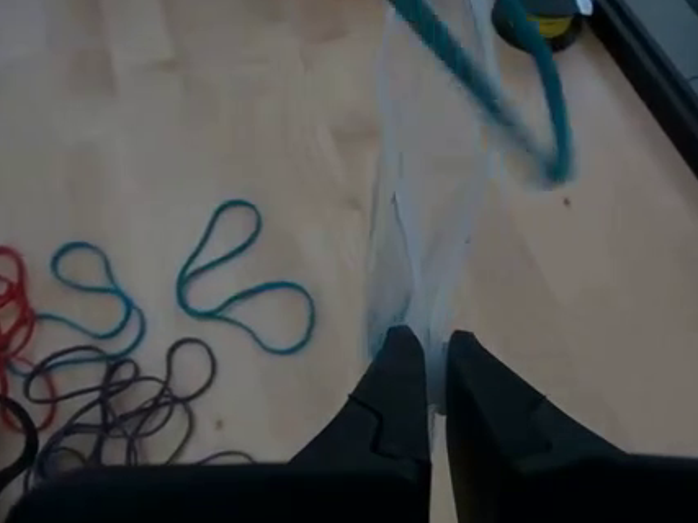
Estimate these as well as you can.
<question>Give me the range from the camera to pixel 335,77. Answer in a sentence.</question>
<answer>Looking through the camera, pixel 335,77 is about 37.6 cm away.</answer>
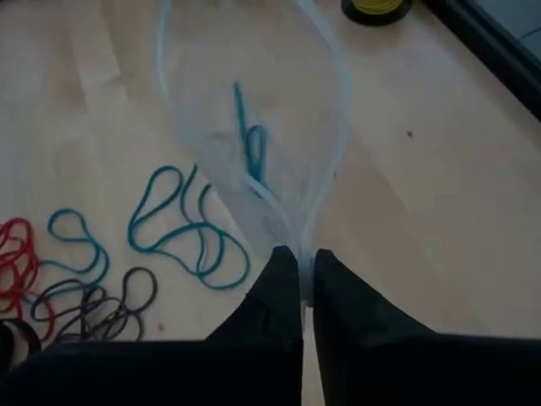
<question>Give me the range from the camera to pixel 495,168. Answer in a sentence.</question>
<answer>Looking through the camera, pixel 495,168 is about 27.4 cm away.</answer>
